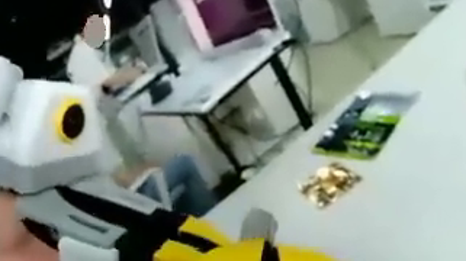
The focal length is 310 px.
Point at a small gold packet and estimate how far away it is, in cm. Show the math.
Position in the image: (331, 180)
Edges: (309, 200), (346, 168)
Apparent span = sqrt((346 - 309)^2 + (200 - 168)^2) = 49 px
Real span: about 6.1 cm
Depth = focal length * real span / apparent span = 310 * 6.1 / 49 = 38.6 cm
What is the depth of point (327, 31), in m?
3.605
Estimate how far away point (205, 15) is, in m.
0.759
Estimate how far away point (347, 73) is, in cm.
274.3
